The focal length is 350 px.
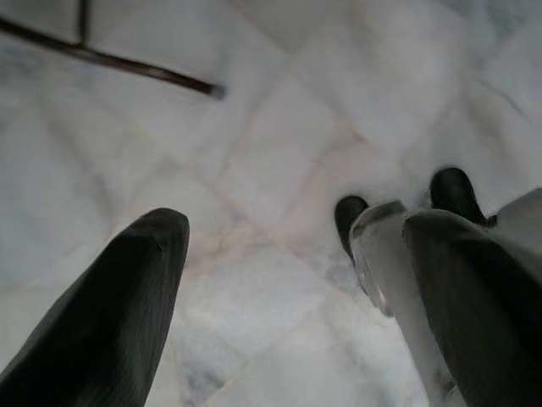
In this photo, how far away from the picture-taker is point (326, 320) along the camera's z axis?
0.635 meters

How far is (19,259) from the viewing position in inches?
29.76

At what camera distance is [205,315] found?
0.650 m

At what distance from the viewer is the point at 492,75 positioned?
0.583 metres

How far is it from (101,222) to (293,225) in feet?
1.261

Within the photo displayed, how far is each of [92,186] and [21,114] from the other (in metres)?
0.285

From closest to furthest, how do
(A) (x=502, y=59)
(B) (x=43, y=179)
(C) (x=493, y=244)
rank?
(C) (x=493, y=244)
(A) (x=502, y=59)
(B) (x=43, y=179)

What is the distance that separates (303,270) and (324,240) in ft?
0.228

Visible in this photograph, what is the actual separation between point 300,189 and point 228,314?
0.896 feet

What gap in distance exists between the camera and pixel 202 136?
62.5 centimetres

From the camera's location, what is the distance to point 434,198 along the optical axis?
1.959 feet

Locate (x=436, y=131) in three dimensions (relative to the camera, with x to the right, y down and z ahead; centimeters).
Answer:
(28.7, -13.0, 59.7)

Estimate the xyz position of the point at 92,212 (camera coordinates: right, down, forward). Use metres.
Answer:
(-0.371, 0.016, 0.689)

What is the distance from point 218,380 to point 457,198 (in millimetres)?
557

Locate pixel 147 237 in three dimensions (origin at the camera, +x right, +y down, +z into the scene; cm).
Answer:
(-2.8, 0.7, 7.6)

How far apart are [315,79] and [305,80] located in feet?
0.060

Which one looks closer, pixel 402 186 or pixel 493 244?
pixel 493 244

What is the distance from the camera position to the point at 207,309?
25.54 inches

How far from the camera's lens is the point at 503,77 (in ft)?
1.910

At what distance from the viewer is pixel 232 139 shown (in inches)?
24.46

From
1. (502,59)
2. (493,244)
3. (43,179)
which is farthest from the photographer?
(43,179)

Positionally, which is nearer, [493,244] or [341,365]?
[493,244]
